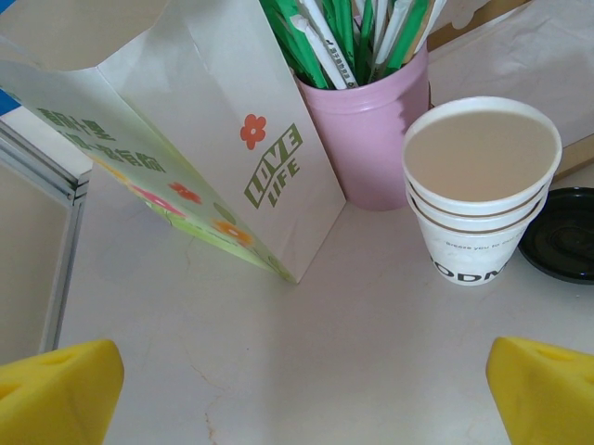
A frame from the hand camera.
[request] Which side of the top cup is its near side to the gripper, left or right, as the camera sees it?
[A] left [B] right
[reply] [A] left
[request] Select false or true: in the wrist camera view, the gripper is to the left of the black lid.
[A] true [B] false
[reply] [A] true
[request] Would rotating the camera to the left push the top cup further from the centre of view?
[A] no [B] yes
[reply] [B] yes
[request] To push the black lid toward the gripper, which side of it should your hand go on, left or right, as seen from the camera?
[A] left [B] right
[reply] [B] right
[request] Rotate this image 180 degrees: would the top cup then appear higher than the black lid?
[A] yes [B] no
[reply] [B] no
